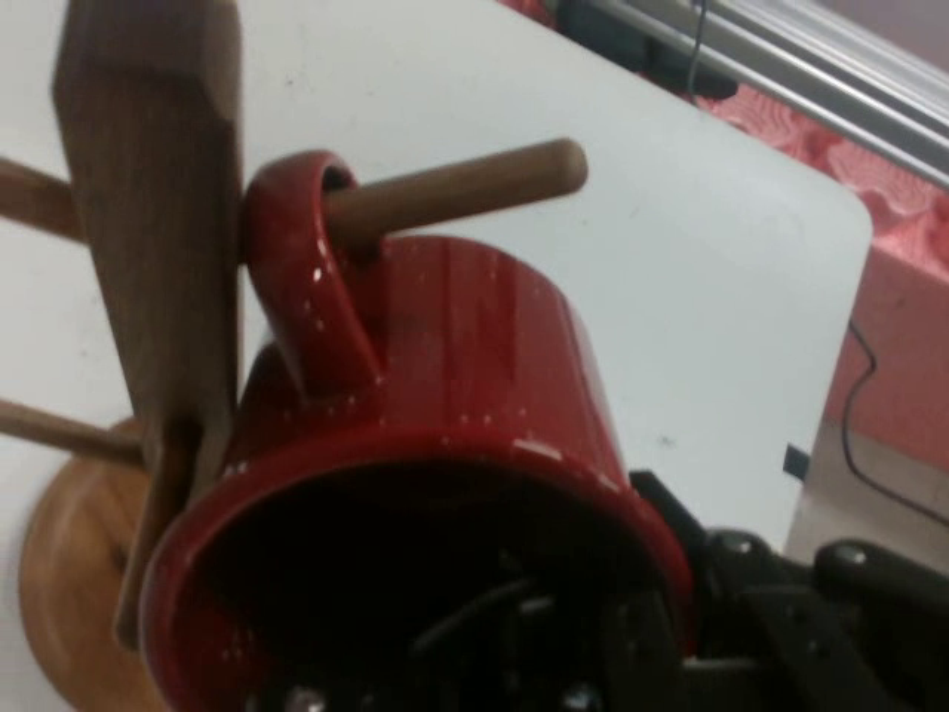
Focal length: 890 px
(1) Measure the peg for me, longest side. Reply in plain English.
Solution: The longest visible dimension of the peg is 4.6 cm.
(2) please estimate depth for the peg
Reply in plain English.
Solution: The estimated depth of the peg from the camera is 15.1 cm.
(3) depth from camera for the upright post
Reply in plain English.
Solution: The upright post is at a depth of 13.3 cm.
